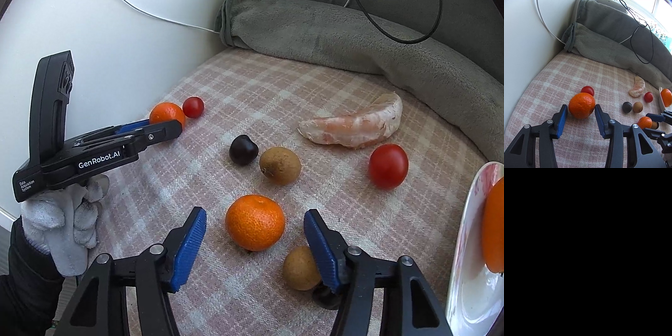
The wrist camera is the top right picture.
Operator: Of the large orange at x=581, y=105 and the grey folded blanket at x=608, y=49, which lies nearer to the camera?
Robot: The large orange.
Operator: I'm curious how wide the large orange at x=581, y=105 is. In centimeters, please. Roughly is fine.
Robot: 4 cm.
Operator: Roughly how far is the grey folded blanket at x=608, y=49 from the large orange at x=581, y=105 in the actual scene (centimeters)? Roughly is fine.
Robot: 22 cm.
